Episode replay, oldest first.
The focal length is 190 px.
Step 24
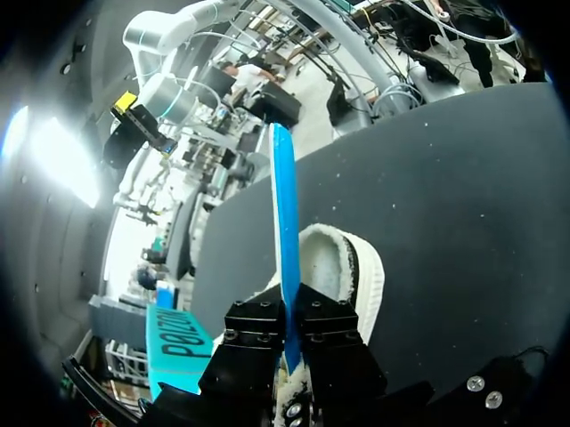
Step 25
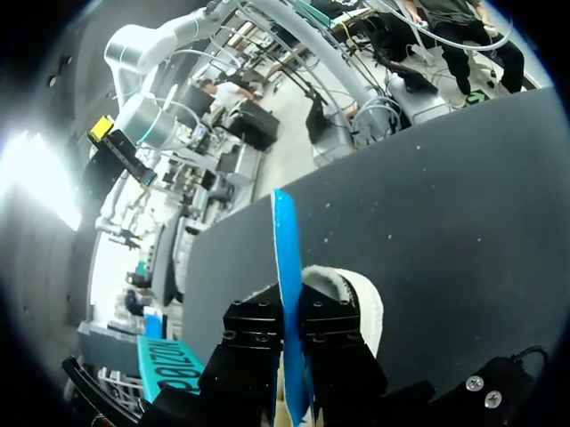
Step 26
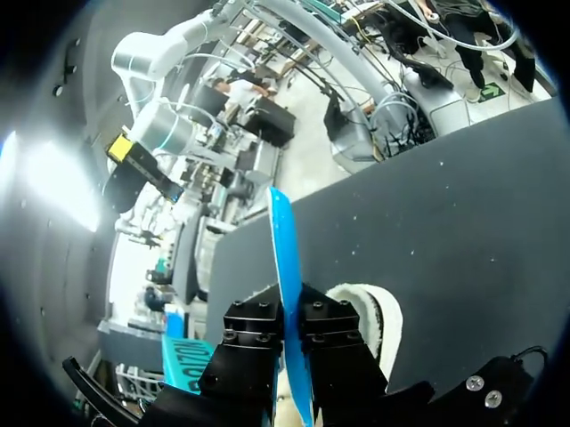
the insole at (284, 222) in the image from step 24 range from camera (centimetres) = 9.2
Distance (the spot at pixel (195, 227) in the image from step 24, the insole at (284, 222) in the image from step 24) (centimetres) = 121.0
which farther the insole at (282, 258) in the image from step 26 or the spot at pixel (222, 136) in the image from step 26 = spot at pixel (222, 136) in the image from step 26
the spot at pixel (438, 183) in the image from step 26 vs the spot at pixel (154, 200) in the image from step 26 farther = spot at pixel (154, 200) in the image from step 26
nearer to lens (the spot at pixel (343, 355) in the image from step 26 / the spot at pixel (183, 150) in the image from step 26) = spot at pixel (343, 355) in the image from step 26
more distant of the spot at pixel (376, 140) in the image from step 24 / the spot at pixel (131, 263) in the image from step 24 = spot at pixel (131, 263) in the image from step 24
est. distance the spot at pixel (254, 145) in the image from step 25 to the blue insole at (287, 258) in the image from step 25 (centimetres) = 219.5
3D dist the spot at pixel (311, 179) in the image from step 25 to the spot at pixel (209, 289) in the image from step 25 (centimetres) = 32.6
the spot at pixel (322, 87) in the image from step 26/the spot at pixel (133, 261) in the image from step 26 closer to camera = spot at pixel (322, 87) in the image from step 26
